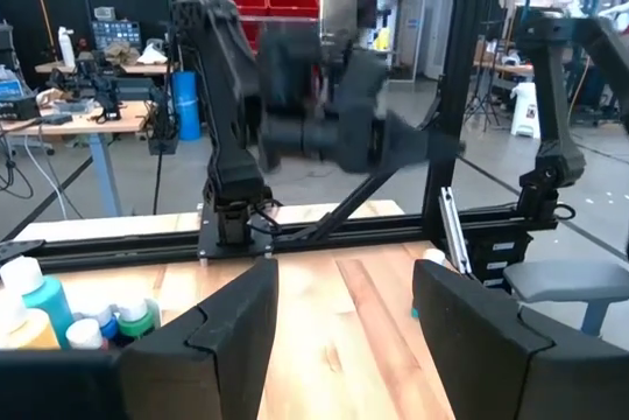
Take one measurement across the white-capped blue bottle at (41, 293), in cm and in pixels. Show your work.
True size ≈ 7.7 cm
Endpoints: (11, 261), (70, 324)
Apparent size = sqrt((70 - 11)^2 + (324 - 261)^2) = 86 px
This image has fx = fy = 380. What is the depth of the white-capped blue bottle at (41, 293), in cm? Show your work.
Distance = focal length * true size / apparent size = 380 * 7.7 / 86 = 34.0 cm
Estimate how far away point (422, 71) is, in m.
5.479
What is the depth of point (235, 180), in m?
0.588
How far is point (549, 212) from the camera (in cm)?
75.7
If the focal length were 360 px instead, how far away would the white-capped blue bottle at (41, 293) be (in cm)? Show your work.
Distance = focal length * true size / apparent size = 360 * 7.7 / 86 = 32.2 cm
